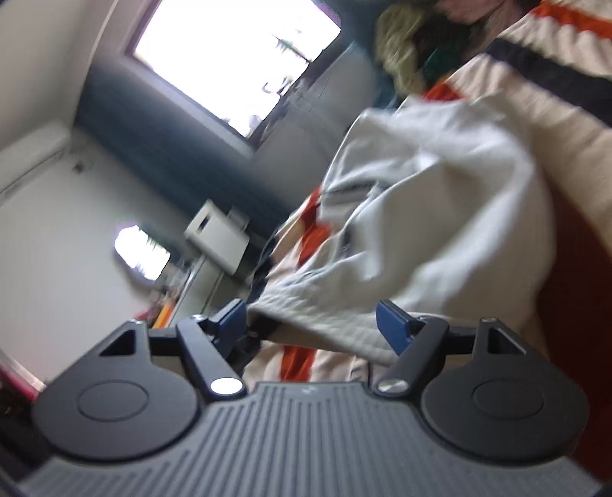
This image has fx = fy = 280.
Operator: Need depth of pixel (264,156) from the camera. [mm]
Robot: around 2022 mm
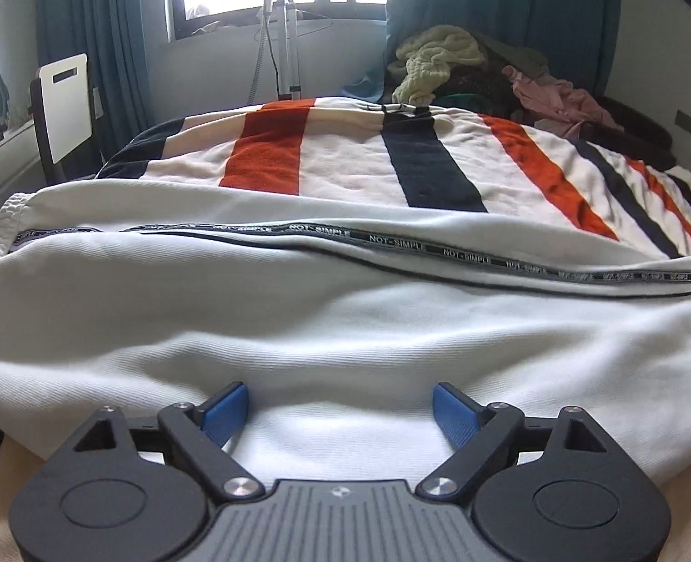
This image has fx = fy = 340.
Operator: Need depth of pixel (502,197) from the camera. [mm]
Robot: around 395 mm
